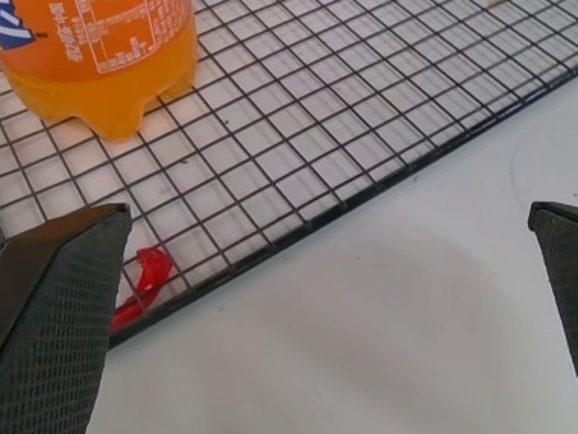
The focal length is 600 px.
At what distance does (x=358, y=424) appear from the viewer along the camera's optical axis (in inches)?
5.78

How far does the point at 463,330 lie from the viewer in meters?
0.159

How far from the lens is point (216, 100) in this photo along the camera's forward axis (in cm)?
20.6

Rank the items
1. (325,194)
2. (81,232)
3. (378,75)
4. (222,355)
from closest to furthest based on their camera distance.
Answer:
(81,232) < (222,355) < (325,194) < (378,75)

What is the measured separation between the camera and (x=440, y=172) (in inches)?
7.37

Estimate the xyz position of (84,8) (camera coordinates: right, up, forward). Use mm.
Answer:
(-54, 55, 152)

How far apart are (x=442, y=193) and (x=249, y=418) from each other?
0.086m

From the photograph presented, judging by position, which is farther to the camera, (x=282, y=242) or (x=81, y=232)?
(x=282, y=242)

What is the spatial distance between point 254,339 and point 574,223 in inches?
3.54

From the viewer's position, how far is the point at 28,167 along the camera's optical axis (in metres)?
0.191

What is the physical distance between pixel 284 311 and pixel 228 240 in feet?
0.089

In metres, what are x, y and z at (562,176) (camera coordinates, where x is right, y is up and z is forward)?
(0.084, 0.012, 0.185)

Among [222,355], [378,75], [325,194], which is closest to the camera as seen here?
[222,355]

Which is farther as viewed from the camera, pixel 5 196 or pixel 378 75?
pixel 378 75

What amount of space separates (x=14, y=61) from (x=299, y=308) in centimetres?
10.8

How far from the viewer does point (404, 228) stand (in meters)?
0.176

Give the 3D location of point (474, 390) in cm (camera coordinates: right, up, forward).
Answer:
(4.5, -4.2, 15.0)

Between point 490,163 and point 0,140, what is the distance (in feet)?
0.526

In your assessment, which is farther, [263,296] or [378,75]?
[378,75]

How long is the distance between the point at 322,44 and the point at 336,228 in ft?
0.261

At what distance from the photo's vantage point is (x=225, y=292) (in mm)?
167

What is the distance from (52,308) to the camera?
7.4 cm

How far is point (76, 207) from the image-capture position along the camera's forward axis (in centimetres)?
18.2
